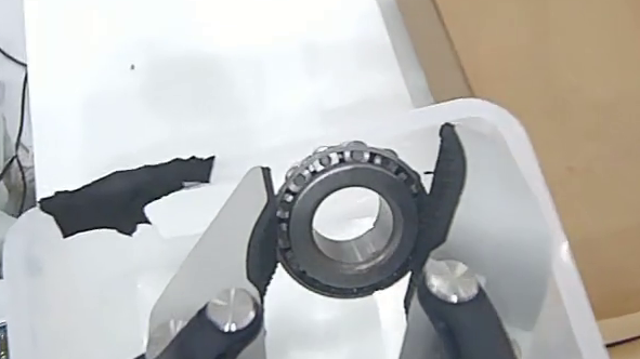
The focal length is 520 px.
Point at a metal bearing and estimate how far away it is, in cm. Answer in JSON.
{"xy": [338, 268], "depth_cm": 12.1}
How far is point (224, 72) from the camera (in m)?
0.31
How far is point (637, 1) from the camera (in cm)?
30.3
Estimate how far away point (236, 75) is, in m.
0.31
